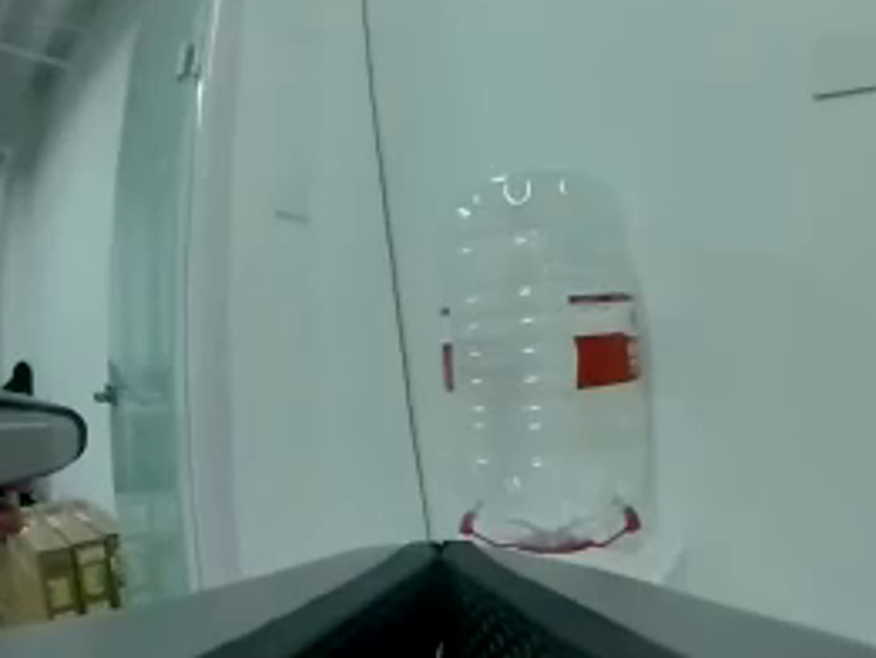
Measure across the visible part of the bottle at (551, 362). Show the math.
True size ≈ 21.6 cm
Edges: (452, 368), (643, 357)
Apparent size = √((643 − 452)² + (368 − 357)²) = 191 px
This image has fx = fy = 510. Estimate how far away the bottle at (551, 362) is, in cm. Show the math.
Distance = focal length × true size / apparent size = 510 × 21.6 / 191 = 57.7 cm
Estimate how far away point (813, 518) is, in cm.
52.9
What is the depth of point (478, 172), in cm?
85.4
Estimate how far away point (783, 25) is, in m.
0.573
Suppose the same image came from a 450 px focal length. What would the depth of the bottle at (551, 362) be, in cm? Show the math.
Distance = focal length × true size / apparent size = 450 × 21.6 / 191 = 50.9 cm
